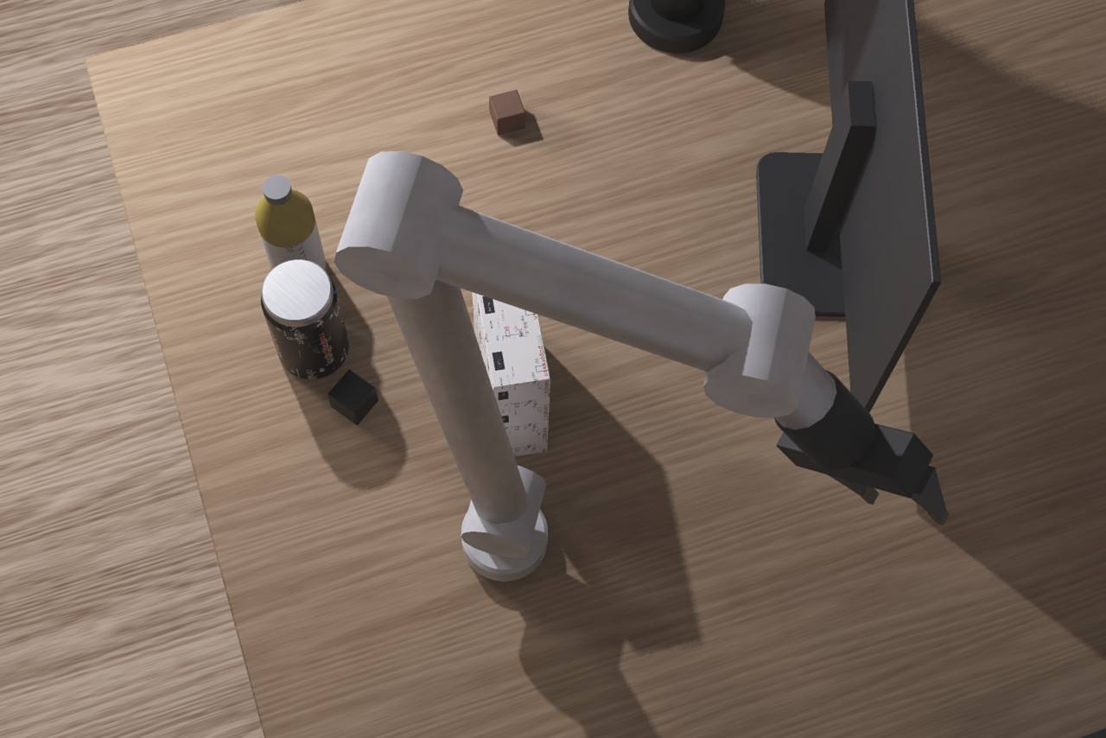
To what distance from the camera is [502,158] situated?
187.4cm

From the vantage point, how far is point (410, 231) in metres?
1.030

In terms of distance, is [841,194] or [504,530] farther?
[841,194]

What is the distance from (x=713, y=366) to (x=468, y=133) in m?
0.842

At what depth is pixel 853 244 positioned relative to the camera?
167.6 cm

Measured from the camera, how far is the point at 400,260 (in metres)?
1.028

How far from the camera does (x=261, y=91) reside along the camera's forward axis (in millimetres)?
1907

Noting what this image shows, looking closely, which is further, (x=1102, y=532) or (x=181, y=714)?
(x=181, y=714)

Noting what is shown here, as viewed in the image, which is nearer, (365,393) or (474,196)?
(365,393)

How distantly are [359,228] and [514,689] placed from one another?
72.7cm

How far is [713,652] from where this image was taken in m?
1.630

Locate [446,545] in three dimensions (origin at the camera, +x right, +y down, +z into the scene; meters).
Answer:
(-0.117, 0.193, 1.673)

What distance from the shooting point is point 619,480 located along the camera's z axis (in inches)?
67.22

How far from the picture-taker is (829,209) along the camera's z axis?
1729 millimetres

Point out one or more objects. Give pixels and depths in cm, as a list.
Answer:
- jar (305, 319): 161.4 cm

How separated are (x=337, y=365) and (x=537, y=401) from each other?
28.3 cm

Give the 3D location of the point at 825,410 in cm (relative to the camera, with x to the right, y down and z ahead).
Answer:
(20.9, 3.2, 117.4)

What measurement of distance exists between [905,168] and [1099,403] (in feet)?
1.594
